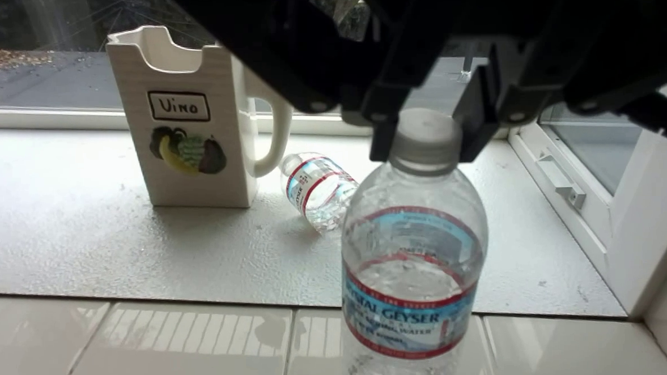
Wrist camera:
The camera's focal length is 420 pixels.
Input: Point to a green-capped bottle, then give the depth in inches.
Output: This photo doesn't show any green-capped bottle.
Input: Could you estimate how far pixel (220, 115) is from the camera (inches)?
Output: About 16.1 inches from the camera.
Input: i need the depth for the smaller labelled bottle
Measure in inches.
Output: That's 16.4 inches.
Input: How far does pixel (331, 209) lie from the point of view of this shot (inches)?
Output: Somewhere near 16.3 inches.
